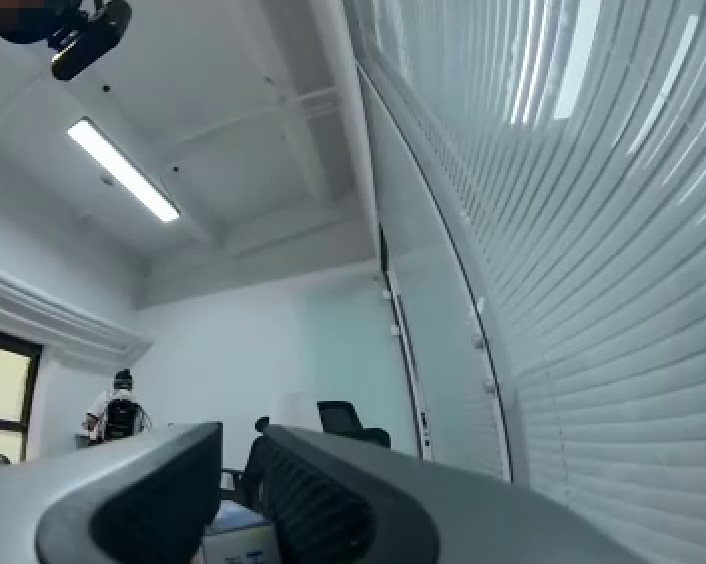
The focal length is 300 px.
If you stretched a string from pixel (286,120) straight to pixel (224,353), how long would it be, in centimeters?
230.5 centimeters.
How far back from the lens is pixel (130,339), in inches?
107.5 inches.
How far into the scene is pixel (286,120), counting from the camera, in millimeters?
2357 millimeters.
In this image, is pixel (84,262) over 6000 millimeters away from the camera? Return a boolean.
False
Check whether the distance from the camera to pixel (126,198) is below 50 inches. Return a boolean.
False
